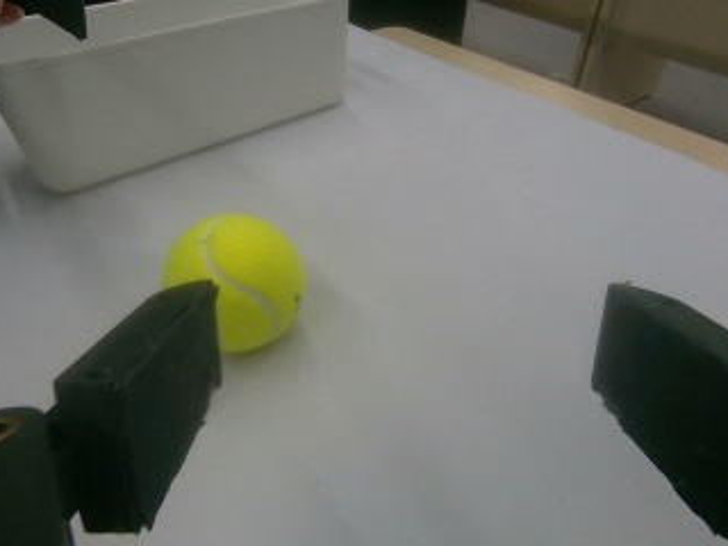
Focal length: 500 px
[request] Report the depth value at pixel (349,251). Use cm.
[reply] Its depth is about 31.1 cm.
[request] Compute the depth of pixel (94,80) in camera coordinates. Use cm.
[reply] 31.7 cm.
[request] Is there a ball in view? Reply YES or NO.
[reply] YES
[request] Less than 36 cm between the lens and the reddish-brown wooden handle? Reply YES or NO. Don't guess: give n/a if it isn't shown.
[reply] n/a
